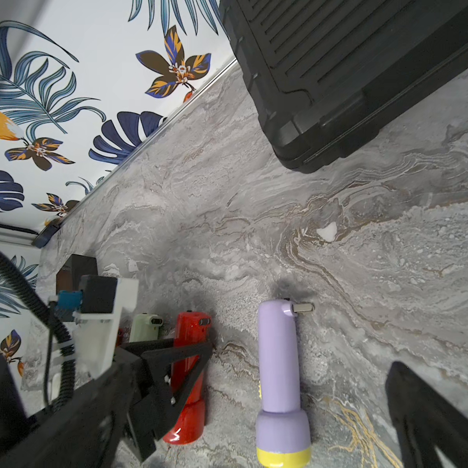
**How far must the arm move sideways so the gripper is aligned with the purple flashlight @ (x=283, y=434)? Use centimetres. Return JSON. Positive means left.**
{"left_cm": -1.8}

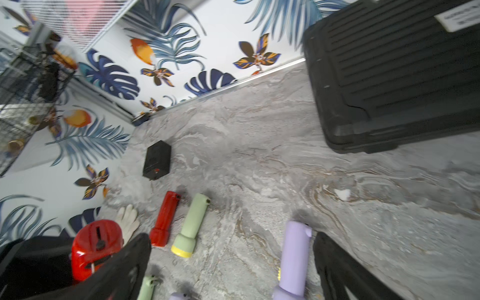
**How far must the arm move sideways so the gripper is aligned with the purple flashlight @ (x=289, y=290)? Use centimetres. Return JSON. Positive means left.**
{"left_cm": -7.7}

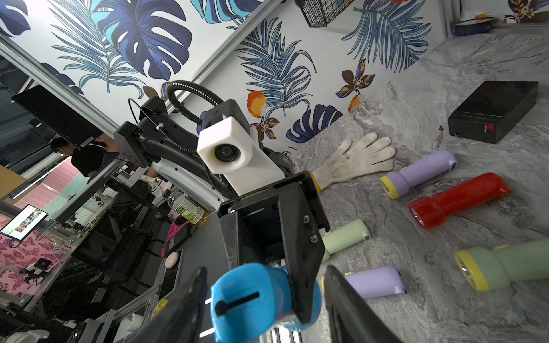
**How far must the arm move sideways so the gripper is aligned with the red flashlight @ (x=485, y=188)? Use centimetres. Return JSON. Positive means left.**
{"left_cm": -33.0}

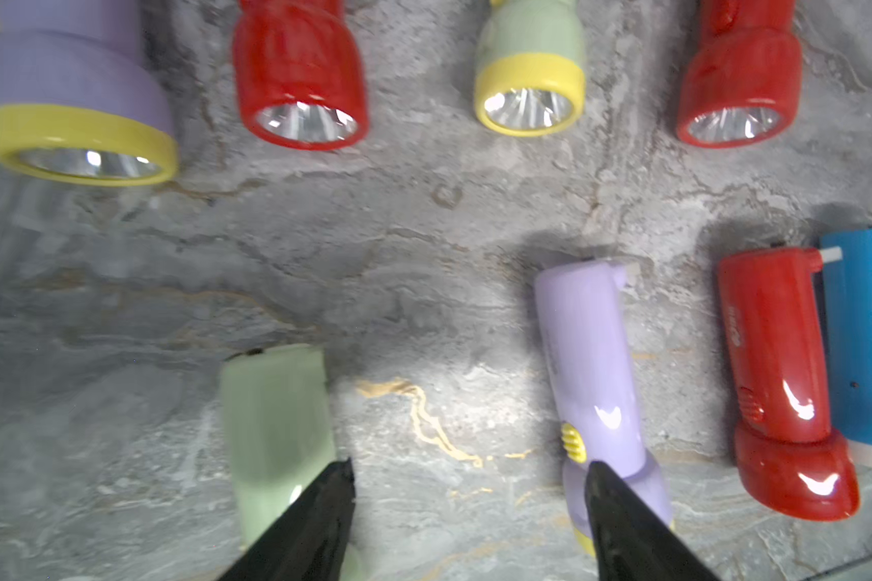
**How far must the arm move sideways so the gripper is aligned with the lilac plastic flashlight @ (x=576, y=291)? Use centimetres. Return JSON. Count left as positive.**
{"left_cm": -4.6}

